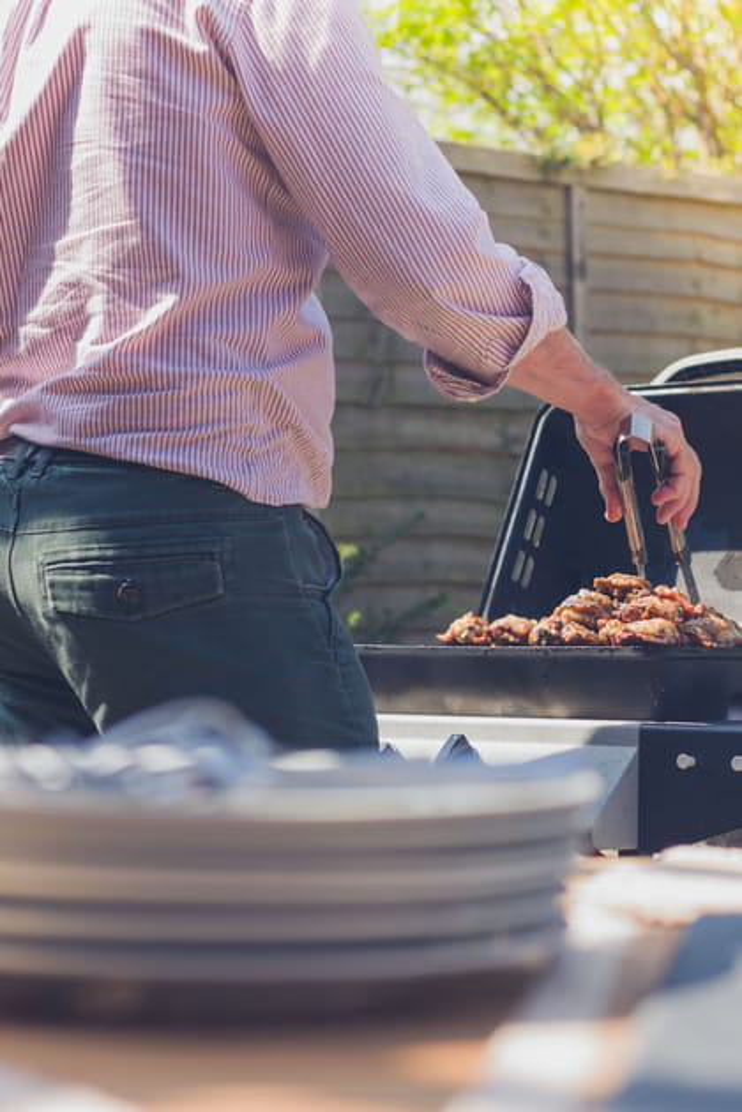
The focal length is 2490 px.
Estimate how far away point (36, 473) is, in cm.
234.3
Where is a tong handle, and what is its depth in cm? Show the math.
Pixel: (673, 530)
Edges: (654, 440), (695, 602)
Size in pixels = √((695 - 654)² + (602 - 440)²) = 167 px
True size ≈ 21.4 cm
Depth = focal length · true size / size in pixels = 2490 · 21.4 / 167 = 319.1 cm
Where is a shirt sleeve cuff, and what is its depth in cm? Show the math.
Pixel: (504, 341)
Edges: (446, 396), (557, 290)
Size in pixels = √((557 - 446)² + (396 - 290)²) = 153 px
True size ≈ 15.1 cm
Depth = focal length · true size / size in pixels = 2490 · 15.1 / 153 = 245.7 cm
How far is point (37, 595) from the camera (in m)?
2.341
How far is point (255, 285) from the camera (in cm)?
238.9
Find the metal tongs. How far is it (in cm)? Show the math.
Pixel: (631, 503)
Edges: (626, 420), (693, 602)
Size in pixels = √((693 - 626)² + (602 - 420)²) = 194 px
True size ≈ 21.9 cm
Depth = focal length · true size / size in pixels = 2490 · 21.9 / 194 = 281.1 cm
